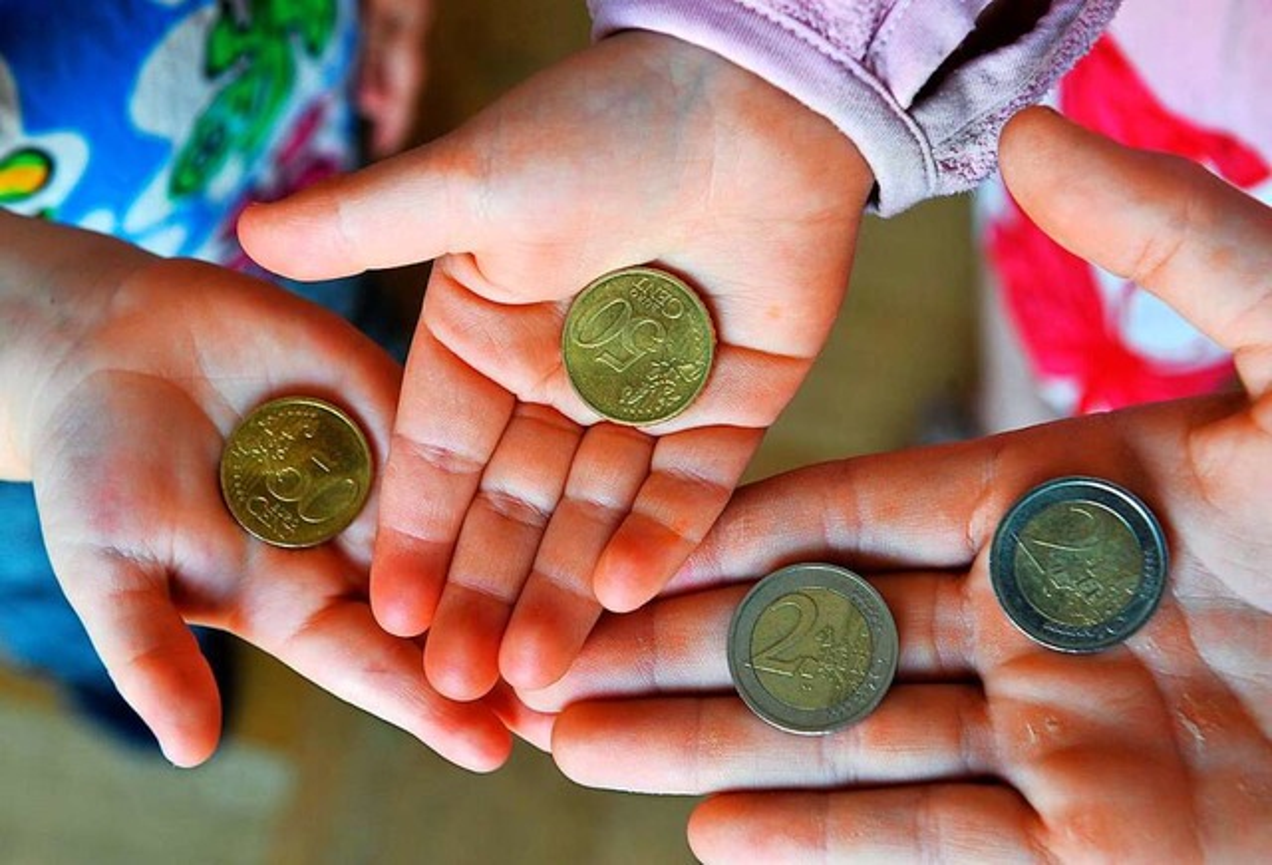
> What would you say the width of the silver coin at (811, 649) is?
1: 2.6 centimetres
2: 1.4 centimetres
1
